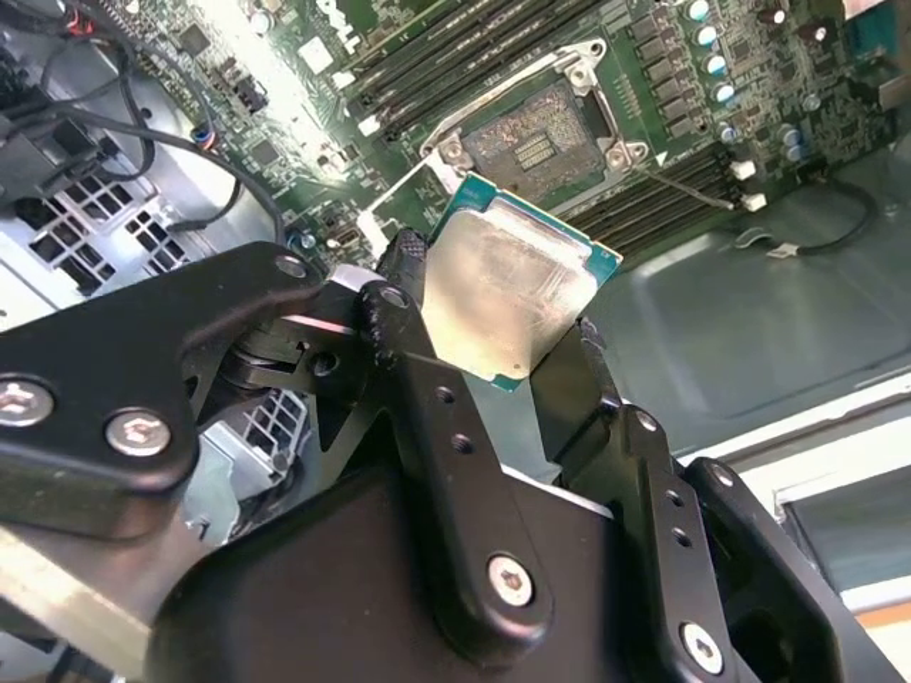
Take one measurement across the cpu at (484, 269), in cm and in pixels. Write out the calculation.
Physical size ≈ 4.4 cm
Edges: (435, 229), (564, 333)
Size in pixels = √((564 - 435)² + (333 - 229)²) = 166 px
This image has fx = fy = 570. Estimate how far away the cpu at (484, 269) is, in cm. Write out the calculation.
Distance from the camera = focal length × physical size / size in pixels = 570 × 4.4 / 166 = 15.1 cm
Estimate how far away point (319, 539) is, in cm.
6.3
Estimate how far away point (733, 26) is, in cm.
25.7
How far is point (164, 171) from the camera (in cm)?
31.7
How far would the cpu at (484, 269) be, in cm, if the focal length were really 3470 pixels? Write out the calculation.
Distance from the camera = focal length × physical size / size in pixels = 3470 × 4.4 / 166 = 92.0 cm
